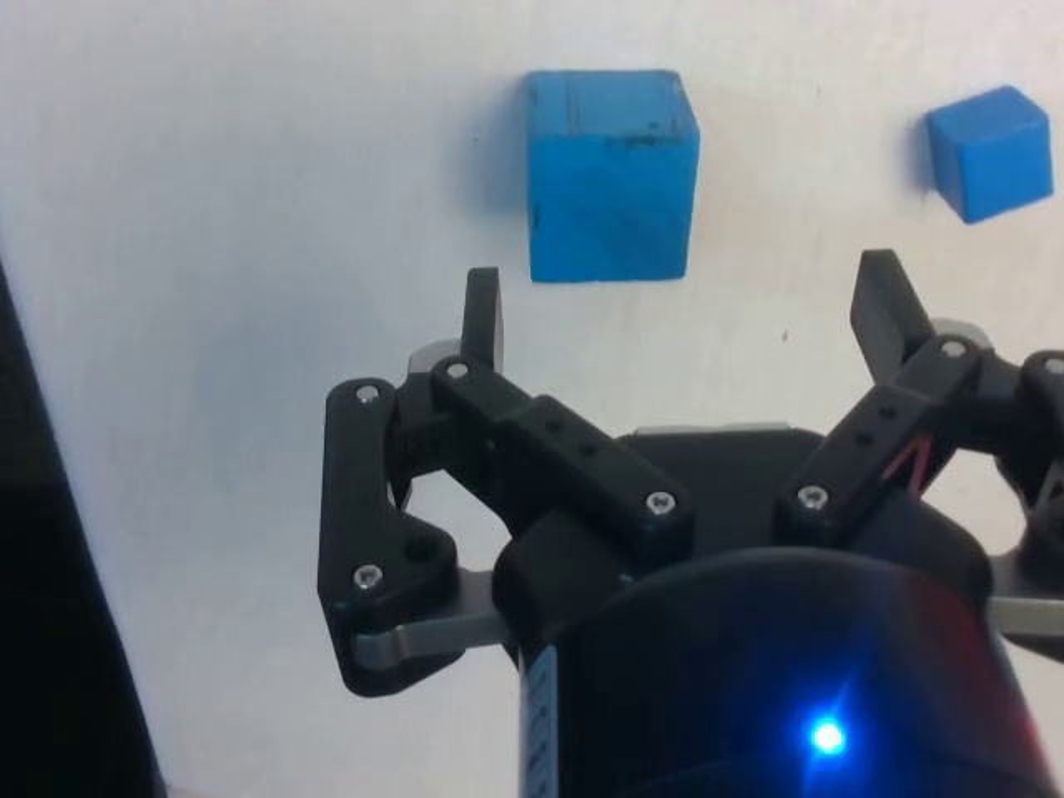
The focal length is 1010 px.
Q1. How much jaw opening does the large blue block at x=609, y=173 require? No need to be exact.
A1. A grasp on the large blue block at x=609, y=173 requires a jaw opening of about 0.05 m.

Q2. What is the true 3D distance from the small blue block at x=988, y=155 to the large blue block at x=609, y=173? No need to be exact.
A2. Straight-line distance, the small blue block at x=988, y=155 to the large blue block at x=609, y=173: 0.13 m.

Q3. Camera distance of the small blue block at x=988, y=155? No need to be exact.
A3. Along the camera's viewing axis, the small blue block at x=988, y=155 is 0.33 m out.

Q4. From the camera, how far is the large blue block at x=609, y=173? No need to be exact.
A4. By my estimate, the large blue block at x=609, y=173 is 0.30 m from the camera.

